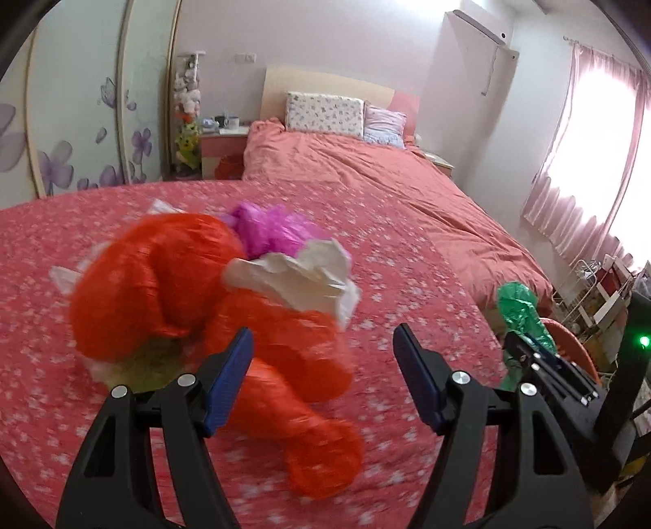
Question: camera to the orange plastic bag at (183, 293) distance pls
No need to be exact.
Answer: 6 inches

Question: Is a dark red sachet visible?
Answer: Nope

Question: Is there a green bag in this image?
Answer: Yep

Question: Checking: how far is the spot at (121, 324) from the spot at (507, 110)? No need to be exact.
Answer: 137 inches

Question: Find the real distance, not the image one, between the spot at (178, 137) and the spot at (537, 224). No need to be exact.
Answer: 138 inches

